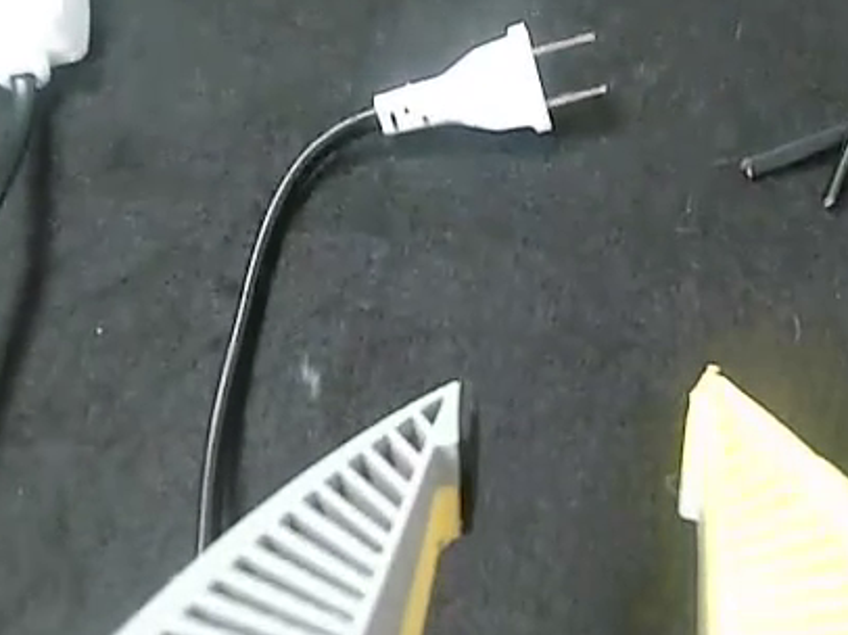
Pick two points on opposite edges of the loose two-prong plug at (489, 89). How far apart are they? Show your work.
Real size ~ 2.0 cm
Endpoints: (488, 41), (490, 130)
Apparent size = sqrt((490 - 488)**2 + (130 - 41)**2) = 89 px
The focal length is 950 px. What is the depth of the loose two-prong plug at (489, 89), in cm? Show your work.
Distance = focal length * real size / apparent size = 950 * 2.0 / 89 = 21.3 cm
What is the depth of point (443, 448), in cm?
11.8
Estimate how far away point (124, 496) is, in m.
0.180
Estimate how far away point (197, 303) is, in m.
0.201
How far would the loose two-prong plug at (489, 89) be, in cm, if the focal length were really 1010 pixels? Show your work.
Distance = focal length * real size / apparent size = 1010 * 2.0 / 89 = 22.7 cm
